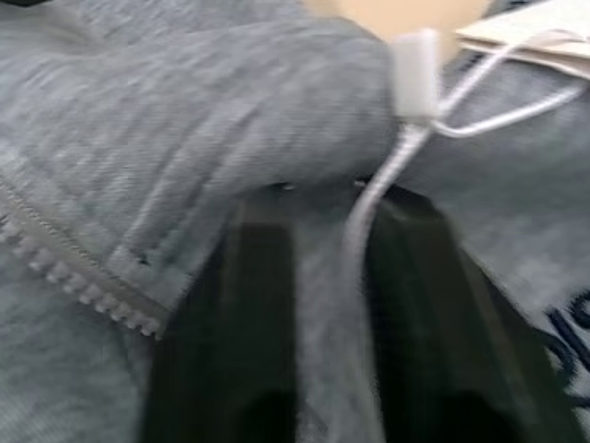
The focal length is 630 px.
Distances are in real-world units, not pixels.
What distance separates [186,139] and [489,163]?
47 mm

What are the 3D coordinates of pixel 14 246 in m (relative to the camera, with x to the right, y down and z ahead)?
(-0.043, 0.004, 0.095)

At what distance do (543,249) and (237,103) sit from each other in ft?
0.176

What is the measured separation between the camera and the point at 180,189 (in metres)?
0.093

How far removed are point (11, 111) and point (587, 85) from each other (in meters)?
0.092

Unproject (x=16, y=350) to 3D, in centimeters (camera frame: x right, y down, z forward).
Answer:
(-4.9, 2.3, 10.9)

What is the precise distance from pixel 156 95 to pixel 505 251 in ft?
0.198

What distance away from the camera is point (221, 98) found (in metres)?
0.093

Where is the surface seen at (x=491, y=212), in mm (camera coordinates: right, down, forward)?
(31, -2, 100)

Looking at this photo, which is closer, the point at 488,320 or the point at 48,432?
the point at 488,320

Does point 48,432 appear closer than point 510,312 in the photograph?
No

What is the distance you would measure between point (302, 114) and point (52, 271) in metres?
0.045

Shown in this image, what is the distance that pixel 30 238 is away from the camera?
93 mm

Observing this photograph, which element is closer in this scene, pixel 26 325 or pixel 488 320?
pixel 488 320

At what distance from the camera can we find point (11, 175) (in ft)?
0.309

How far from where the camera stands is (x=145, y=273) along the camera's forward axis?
0.315ft

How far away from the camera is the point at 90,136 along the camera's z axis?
0.095 m

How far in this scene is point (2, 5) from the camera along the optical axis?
0.476 feet

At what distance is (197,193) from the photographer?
0.306ft

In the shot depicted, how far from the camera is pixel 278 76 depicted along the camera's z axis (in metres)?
0.092

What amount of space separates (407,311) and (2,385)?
0.073 meters
